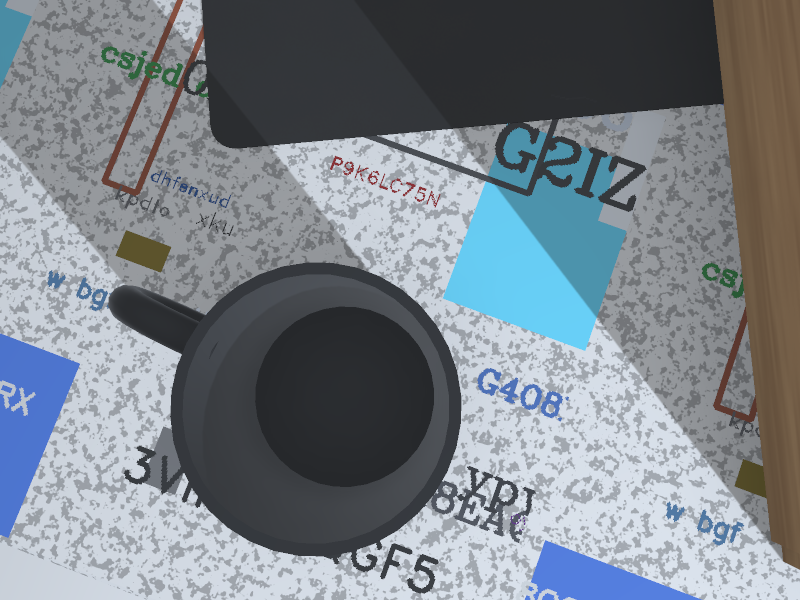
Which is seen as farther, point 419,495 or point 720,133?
point 720,133

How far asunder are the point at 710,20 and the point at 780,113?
0.06m

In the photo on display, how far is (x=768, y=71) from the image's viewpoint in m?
0.25

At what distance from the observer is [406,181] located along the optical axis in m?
0.28

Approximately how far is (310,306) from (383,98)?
0.292 feet

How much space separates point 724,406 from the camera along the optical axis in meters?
0.27

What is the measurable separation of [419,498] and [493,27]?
190 mm

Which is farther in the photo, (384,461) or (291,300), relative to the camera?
(384,461)

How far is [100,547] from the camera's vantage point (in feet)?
0.88

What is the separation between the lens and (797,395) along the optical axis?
0.794ft

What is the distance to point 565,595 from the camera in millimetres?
264

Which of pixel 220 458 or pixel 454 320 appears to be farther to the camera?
pixel 454 320

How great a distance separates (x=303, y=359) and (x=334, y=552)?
0.337ft

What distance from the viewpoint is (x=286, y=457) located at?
0.871 ft

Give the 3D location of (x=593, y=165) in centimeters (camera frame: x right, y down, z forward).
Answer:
(7.4, -5.1, 28.0)

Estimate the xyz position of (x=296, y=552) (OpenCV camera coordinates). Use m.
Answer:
(-0.025, 0.061, 0.176)

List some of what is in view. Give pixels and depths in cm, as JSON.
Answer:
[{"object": "mug", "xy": [307, 404], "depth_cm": 26.7}]

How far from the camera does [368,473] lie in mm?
265
